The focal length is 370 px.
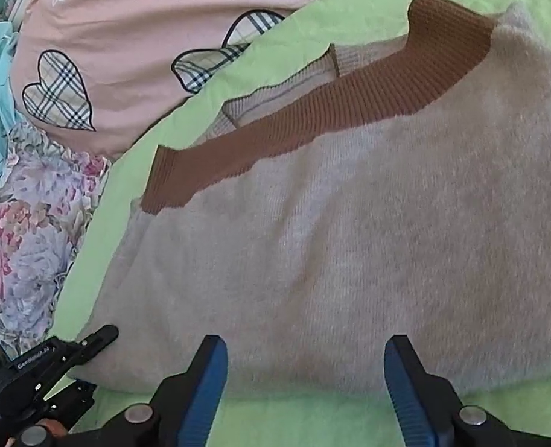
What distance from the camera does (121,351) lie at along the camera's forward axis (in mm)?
311

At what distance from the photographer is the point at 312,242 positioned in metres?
0.226

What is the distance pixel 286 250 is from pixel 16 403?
0.255 m

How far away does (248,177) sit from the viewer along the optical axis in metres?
0.319

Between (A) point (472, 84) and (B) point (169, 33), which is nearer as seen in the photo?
(A) point (472, 84)

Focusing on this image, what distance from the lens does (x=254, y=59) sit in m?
0.475

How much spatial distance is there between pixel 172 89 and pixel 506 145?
0.544 metres

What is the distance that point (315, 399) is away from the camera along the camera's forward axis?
0.622 ft

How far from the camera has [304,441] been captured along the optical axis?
0.576 feet

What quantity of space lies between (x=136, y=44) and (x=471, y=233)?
552mm

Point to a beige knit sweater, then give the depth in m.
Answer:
(429, 237), 0.172 m

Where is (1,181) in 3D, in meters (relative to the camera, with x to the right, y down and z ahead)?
(-0.559, -0.095, 0.607)

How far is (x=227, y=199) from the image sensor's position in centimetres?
32.3

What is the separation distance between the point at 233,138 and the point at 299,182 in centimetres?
14.6

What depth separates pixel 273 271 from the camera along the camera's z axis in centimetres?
24.0

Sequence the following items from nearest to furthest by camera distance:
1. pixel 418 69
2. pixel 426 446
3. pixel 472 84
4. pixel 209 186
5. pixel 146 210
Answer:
pixel 426 446 < pixel 472 84 < pixel 418 69 < pixel 209 186 < pixel 146 210

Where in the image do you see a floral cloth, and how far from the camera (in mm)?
(18, 237), 588 mm

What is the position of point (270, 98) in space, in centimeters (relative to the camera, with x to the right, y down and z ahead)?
(-0.7, -13.6, 39.0)

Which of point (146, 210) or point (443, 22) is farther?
point (146, 210)
